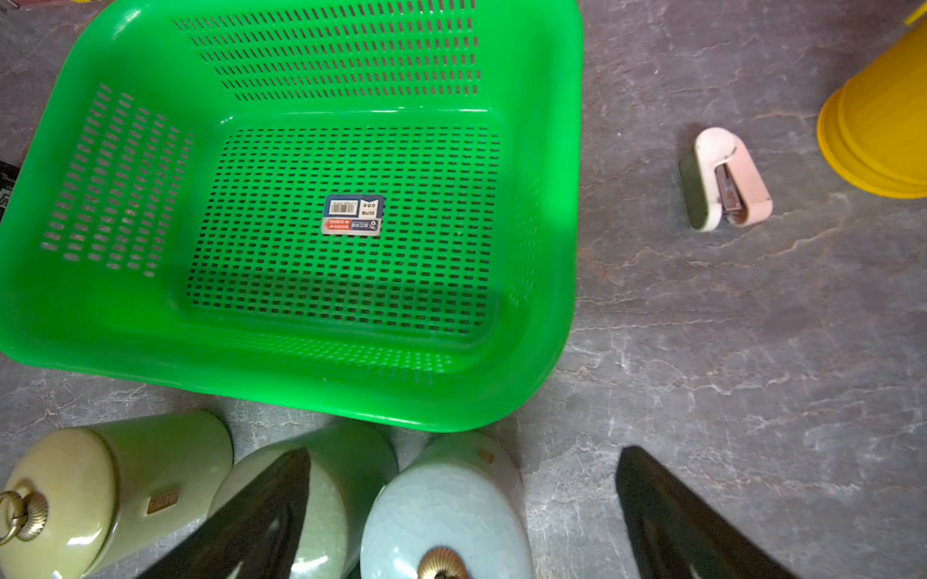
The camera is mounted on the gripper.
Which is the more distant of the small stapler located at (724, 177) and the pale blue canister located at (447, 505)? The small stapler
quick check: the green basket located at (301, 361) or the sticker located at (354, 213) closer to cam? The green basket
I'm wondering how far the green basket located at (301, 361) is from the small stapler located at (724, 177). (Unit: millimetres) Approximately 304 millimetres
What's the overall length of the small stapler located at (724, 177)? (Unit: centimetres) Approximately 6.6 centimetres
